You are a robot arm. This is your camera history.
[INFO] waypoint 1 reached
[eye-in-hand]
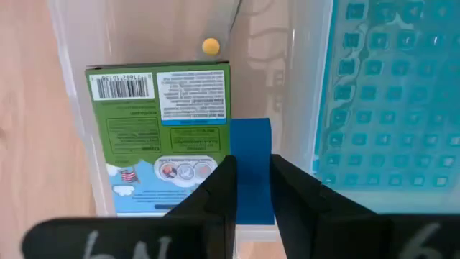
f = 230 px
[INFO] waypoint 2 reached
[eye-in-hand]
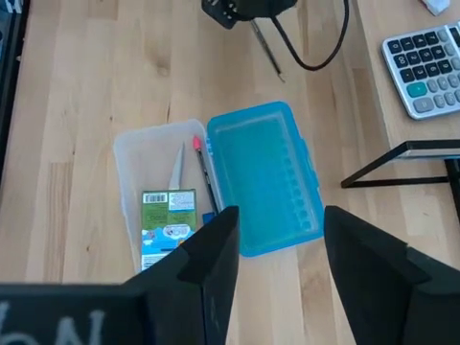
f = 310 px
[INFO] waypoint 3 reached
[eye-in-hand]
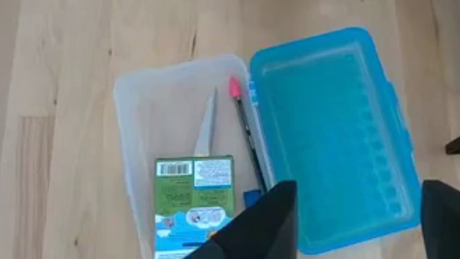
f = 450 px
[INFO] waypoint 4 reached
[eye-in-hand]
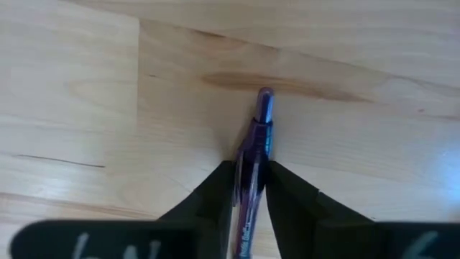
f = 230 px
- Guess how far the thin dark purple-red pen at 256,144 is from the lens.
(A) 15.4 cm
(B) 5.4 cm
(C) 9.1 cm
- C
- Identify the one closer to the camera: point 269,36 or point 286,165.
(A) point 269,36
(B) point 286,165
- A
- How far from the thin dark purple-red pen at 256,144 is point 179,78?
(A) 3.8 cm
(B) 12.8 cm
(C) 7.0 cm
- A
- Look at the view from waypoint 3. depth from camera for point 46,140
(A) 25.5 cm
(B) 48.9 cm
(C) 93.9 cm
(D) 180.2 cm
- B
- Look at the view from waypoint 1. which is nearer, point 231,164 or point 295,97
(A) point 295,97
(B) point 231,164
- B
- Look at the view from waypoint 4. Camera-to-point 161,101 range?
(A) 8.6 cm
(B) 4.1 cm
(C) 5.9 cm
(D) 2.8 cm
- A
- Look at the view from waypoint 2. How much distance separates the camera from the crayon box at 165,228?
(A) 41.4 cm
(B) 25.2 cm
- A
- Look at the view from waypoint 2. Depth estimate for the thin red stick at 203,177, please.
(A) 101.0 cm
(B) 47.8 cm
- B
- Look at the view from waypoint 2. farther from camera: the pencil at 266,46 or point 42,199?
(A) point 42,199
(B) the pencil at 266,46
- B
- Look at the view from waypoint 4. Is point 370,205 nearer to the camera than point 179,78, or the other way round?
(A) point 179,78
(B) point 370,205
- A
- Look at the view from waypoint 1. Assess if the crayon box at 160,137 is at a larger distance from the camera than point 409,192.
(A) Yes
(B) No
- B
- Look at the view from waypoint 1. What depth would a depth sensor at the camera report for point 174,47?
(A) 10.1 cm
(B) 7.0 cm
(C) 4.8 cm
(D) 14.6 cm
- D
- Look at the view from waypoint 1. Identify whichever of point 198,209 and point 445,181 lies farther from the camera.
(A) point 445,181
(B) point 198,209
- A
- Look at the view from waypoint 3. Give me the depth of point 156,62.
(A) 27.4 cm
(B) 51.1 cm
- B
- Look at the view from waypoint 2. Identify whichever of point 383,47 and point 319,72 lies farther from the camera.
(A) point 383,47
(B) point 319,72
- B
